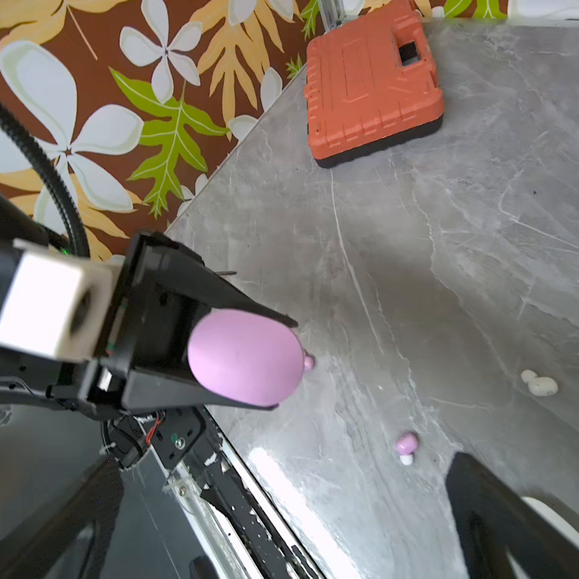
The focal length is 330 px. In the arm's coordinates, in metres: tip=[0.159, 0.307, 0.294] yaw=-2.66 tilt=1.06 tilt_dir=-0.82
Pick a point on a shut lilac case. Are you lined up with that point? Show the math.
Shut lilac case: pixel (243, 356)
Where the gripper would land if lowered vertically: (400, 485)
Gap right in the picture ≈ -0.033 m
Gap up in the picture ≈ 0.049 m
Picture right, in the arm's axes = (cos(yaw), sin(yaw)) = (cos(-2.66), sin(-2.66)) = (-0.886, -0.463)
Picture up, in the arm's axes = (-sin(yaw), cos(yaw)) = (0.463, -0.886)
Move = gap right × picture right + gap up × picture up = -0.033 × (-0.886, -0.463) + 0.049 × (0.463, -0.886) = (0.052, -0.028) m
Target = tip + move = (0.159, 0.307) + (0.052, -0.028) = (0.211, 0.279) m
Length of the move = √(0.052² + (-0.028)²) = 0.059 m
Lined up (within 0.02 m)? 0.059 ≥ 0.02, so no
